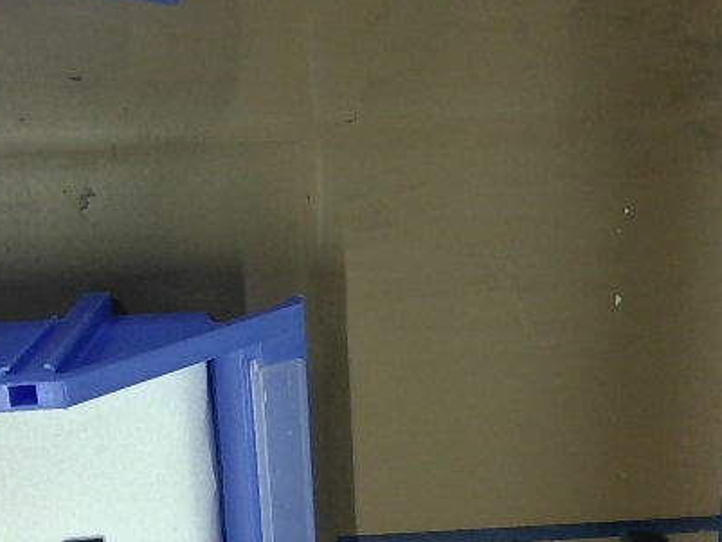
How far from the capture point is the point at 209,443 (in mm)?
440

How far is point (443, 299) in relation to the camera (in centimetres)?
45.9

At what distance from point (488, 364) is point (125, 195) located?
0.718 ft

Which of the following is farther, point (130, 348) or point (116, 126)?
point (116, 126)

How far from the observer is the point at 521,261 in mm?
459

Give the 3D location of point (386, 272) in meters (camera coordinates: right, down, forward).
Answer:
(0.013, 0.001, 0.453)

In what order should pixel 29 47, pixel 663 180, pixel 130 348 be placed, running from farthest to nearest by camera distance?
pixel 663 180, pixel 29 47, pixel 130 348

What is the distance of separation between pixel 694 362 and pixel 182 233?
292 millimetres

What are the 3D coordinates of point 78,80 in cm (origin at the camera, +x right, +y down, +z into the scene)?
(-14.4, -9.8, 41.4)

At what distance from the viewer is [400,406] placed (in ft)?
1.545

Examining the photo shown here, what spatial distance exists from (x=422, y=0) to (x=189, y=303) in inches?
7.85

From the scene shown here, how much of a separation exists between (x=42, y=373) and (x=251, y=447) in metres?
0.111

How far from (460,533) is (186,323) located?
206mm

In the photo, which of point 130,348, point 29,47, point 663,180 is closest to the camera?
point 130,348

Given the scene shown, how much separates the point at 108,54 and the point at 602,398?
327mm

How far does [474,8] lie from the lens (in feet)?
1.397

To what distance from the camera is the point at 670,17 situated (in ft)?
1.433

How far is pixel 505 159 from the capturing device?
1.461 feet

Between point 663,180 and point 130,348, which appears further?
point 663,180

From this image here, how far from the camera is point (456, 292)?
0.459 m

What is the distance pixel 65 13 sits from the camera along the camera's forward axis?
407mm

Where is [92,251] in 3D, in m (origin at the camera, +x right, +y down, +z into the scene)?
(-0.143, -0.011, 0.435)
